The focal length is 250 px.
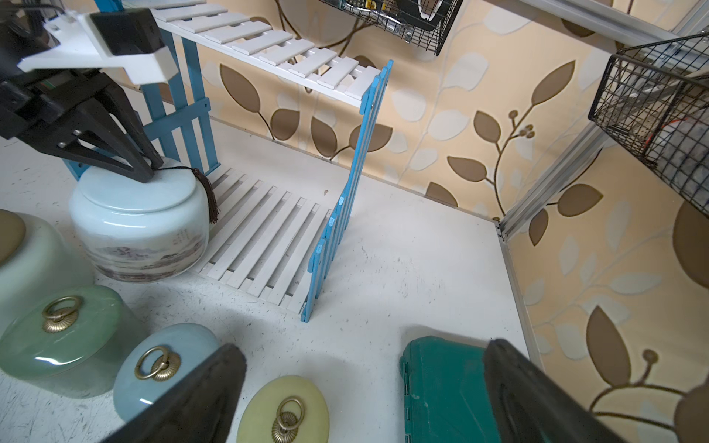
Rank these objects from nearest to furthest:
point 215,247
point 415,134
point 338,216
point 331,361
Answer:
point 338,216, point 331,361, point 215,247, point 415,134

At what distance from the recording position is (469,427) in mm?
287

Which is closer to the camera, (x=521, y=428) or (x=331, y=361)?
(x=521, y=428)

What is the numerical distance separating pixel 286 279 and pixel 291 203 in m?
0.168

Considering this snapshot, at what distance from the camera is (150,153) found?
286 millimetres

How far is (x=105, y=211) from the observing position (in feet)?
0.849

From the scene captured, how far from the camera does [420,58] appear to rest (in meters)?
0.489

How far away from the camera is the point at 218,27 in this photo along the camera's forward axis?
0.912ft

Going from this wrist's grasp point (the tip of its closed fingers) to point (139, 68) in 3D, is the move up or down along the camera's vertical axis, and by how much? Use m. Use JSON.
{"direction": "up", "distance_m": 0.165}

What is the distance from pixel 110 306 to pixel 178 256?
0.249 ft

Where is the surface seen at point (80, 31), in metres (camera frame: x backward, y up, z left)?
(-0.182, 0.126, 0.205)

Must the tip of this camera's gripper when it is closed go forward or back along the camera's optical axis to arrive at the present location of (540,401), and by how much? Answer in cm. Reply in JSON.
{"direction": "back", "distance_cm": 2.7}

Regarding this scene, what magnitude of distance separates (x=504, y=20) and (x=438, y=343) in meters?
0.515

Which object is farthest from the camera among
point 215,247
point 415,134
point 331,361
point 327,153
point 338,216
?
point 327,153

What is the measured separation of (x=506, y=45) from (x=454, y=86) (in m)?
0.102

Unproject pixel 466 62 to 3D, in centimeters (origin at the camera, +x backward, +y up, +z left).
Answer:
(-48.3, 27.9, -20.5)

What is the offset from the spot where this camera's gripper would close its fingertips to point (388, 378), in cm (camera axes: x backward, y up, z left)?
(-25.5, -16.3, -3.9)

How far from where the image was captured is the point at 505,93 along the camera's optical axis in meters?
0.506

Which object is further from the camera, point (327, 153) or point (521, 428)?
point (327, 153)

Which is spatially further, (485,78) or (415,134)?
(415,134)

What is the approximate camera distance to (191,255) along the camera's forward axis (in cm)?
32.4

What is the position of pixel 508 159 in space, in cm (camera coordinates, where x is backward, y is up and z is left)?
(-58.6, 12.4, -34.8)

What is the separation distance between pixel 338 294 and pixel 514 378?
354 mm

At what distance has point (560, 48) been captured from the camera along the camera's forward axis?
1.455 feet

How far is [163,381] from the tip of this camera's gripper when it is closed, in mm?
228

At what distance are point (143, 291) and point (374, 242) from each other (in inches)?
14.67

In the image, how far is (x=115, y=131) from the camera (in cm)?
24.5
